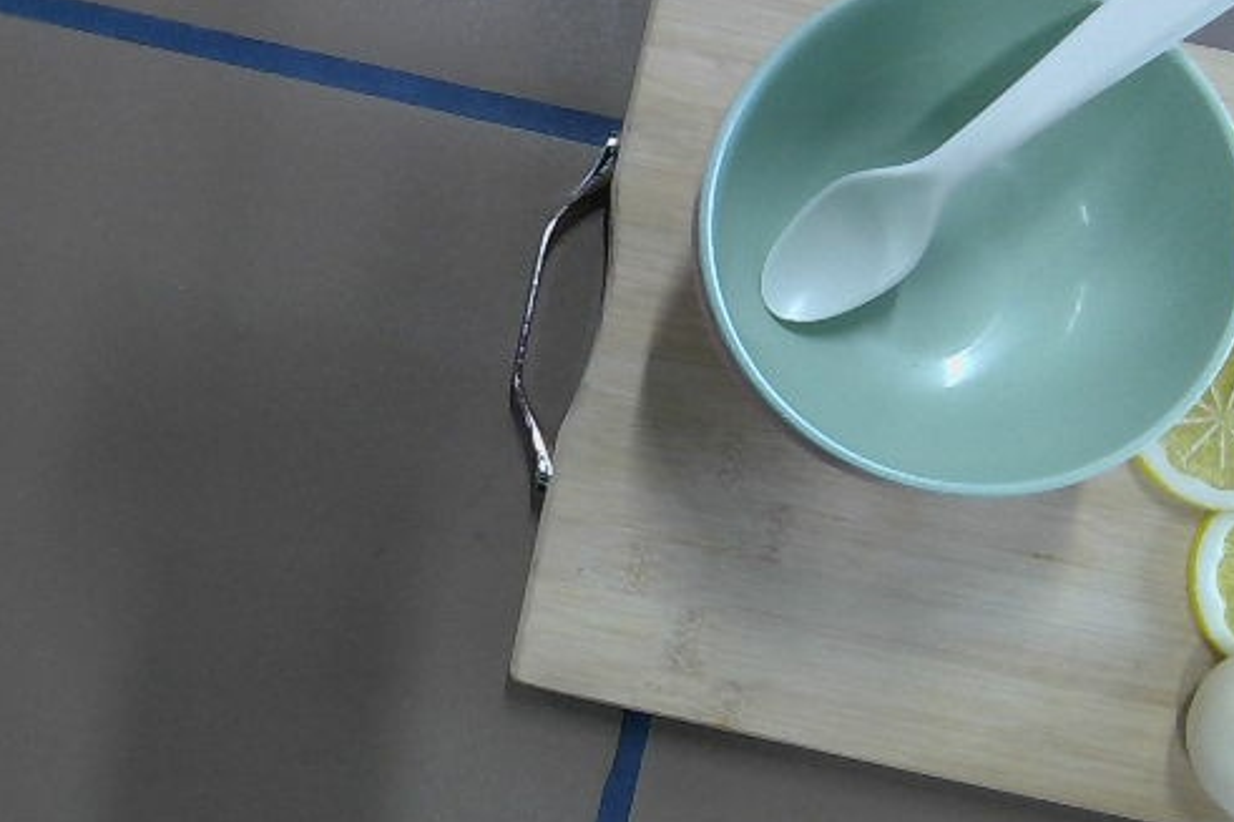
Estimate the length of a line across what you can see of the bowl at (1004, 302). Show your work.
True span ≈ 13.5 cm
Edge pixels: (757, 74), (1197, 393)
Span in pixels = √((1197 - 757)² + (393 - 74)²) = 543 px
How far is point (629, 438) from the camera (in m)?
0.362
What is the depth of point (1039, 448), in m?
0.302
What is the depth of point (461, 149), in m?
0.378
